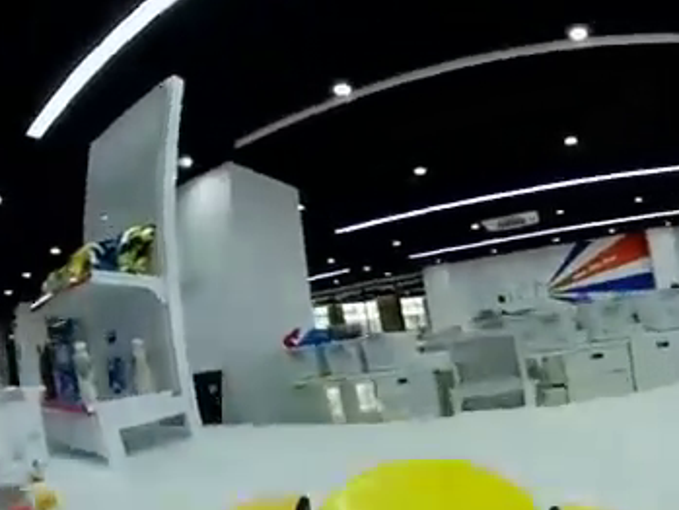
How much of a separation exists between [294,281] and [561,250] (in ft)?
11.920

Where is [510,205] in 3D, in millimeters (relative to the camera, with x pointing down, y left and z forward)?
(-691, -2201, 5004)

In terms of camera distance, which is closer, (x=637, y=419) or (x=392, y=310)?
(x=637, y=419)

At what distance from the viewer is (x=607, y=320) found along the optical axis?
1981mm

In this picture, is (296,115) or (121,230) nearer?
(121,230)

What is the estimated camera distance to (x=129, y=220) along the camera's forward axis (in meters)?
1.481

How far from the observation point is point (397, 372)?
2.488 metres

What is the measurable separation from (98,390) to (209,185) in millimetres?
2308

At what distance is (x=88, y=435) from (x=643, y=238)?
20.261 ft

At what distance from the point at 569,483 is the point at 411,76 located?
2.833 m

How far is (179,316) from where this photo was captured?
52.73 inches

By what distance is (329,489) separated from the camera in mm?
634

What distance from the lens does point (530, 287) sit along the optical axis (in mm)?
5101

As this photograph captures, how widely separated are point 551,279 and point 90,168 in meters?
5.304

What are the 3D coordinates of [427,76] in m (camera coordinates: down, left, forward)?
(-1.359, -0.595, 2.845)

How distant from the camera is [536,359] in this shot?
214.5cm

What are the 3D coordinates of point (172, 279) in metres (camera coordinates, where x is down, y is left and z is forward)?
(0.068, 0.589, 1.348)

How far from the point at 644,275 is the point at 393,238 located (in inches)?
140.71

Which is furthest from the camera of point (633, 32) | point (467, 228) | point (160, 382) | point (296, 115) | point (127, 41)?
point (467, 228)

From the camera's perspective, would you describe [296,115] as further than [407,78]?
Yes

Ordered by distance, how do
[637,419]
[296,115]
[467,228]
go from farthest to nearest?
[467,228] > [296,115] > [637,419]

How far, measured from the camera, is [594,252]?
4823 millimetres

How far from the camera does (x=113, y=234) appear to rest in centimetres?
153.6
